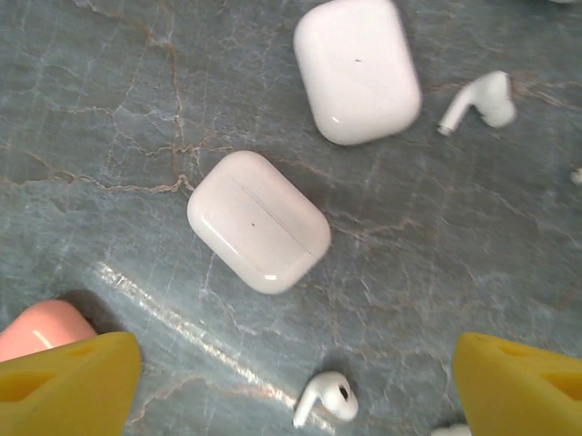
Estimate the left/right move needed to align the gripper with the white earbud near 487,93.
=> 80 mm to the right
Estimate the left/right move needed to align the gripper with the pale charging case near 355,59.
=> 24 mm to the right
Estimate the left/right move needed to align the gripper with the pink case near 51,324.
=> 109 mm to the left
After going 86 mm forward, am I still short of the pink case near 51,324?
=> no
Moving forward 40 mm along where it's aimed, does the hand stay short of the pale charging case near 355,59?
=> yes
What's the depth of the white earbud near 487,93 in this frame?
=> 146 mm
